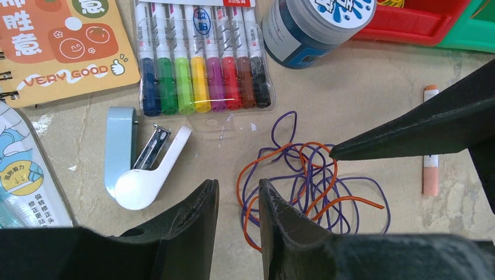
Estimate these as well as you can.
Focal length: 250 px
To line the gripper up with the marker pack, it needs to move 28 millimetres left.
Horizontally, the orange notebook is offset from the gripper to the left.
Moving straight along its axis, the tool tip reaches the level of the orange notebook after 71 millimetres.
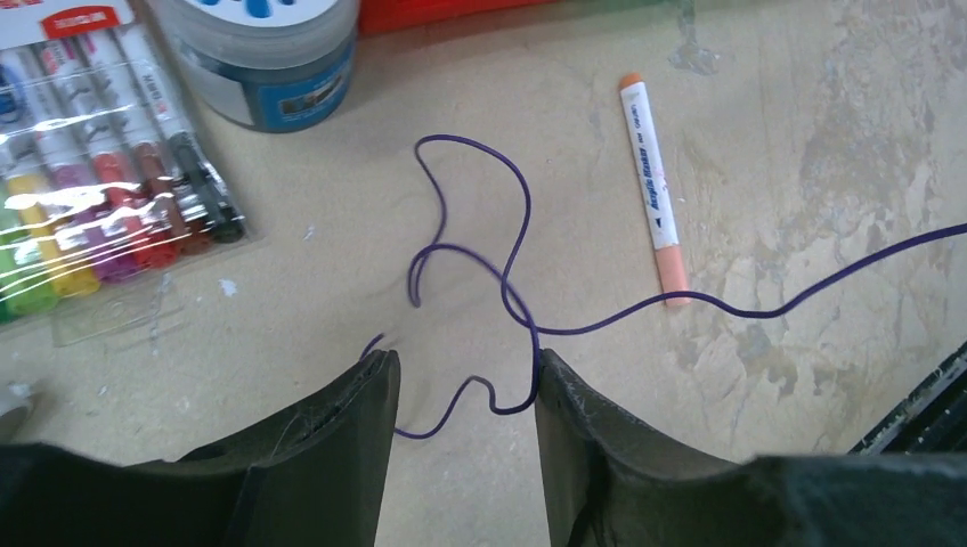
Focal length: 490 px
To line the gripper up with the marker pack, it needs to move 121 millimetres left.
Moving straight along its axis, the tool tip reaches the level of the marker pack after 49 millimetres.
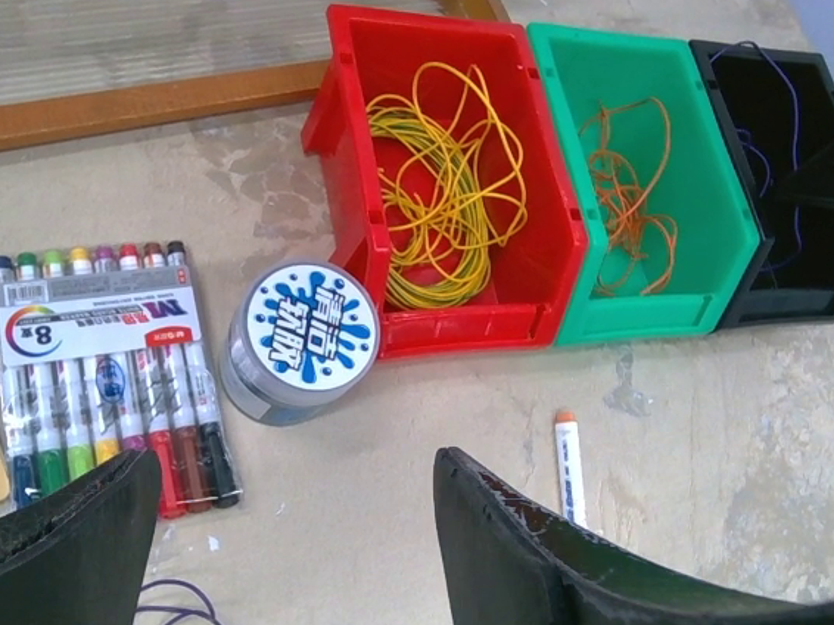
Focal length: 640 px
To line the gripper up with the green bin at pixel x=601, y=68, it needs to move 180 millimetres right.
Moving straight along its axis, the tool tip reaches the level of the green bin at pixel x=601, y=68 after 316 millimetres.
